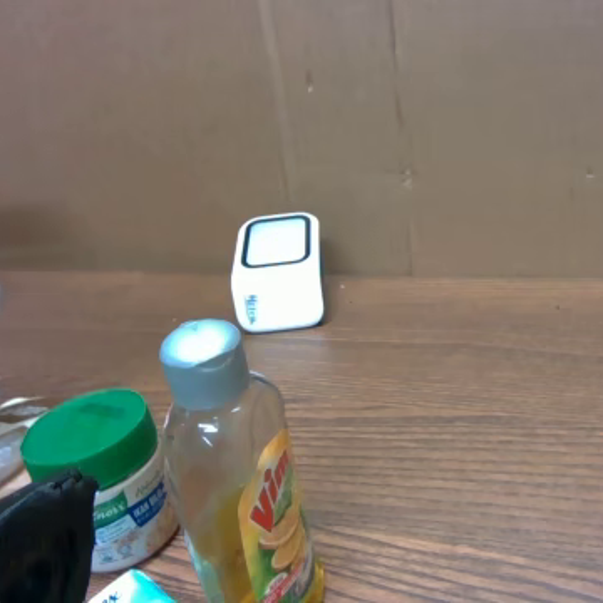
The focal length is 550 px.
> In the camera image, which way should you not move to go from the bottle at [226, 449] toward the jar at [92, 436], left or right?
right
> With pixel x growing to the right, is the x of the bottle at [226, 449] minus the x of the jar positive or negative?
positive
